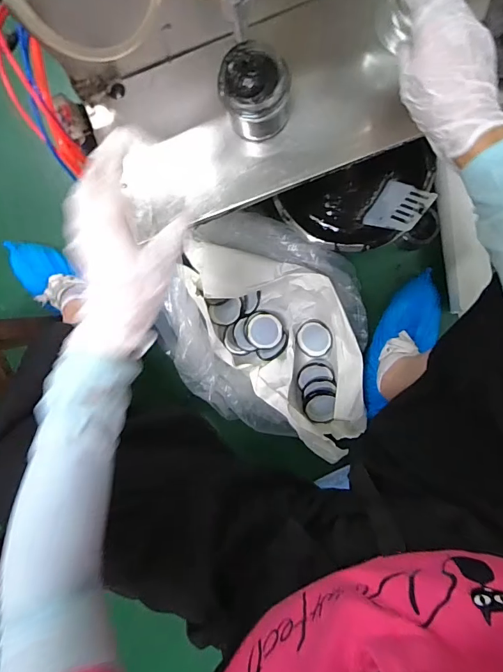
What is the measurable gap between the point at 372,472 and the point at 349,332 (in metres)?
0.223

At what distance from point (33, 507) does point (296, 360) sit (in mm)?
513

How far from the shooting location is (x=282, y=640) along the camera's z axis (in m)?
0.270

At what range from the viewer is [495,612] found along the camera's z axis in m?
0.219

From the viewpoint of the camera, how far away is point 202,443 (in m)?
0.707

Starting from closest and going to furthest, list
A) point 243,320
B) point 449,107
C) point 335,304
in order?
point 449,107, point 335,304, point 243,320

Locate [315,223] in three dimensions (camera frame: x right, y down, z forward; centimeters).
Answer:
(11.6, -20.4, 73.7)

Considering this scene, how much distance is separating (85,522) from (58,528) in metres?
0.017

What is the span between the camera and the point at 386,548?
1.245ft

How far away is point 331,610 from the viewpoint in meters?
0.268

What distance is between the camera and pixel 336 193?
2.330 ft

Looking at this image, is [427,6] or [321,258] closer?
[427,6]

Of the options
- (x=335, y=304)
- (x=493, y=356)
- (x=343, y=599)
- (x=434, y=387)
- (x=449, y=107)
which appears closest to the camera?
(x=343, y=599)

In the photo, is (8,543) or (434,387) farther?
(434,387)

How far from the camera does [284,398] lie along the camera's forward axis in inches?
25.63

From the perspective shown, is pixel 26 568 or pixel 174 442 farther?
pixel 174 442

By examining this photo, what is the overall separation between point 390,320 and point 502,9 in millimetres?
422

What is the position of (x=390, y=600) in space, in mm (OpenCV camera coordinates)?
(88, 167, 259)

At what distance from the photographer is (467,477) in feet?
1.358

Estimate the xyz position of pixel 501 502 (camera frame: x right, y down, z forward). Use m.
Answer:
(0.246, 0.163, 0.397)

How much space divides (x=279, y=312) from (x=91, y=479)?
19.26 inches

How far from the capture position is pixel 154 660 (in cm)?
58.6

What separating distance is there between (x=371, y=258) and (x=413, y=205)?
0.442 ft
